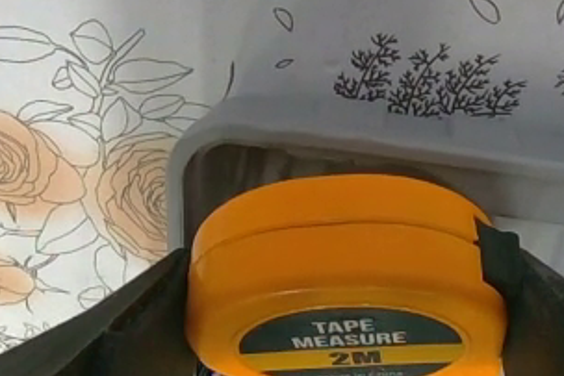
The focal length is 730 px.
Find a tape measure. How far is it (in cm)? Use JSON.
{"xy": [336, 284], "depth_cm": 11.9}
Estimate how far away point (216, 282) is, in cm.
12.5
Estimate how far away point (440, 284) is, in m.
0.121
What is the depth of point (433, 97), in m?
0.153
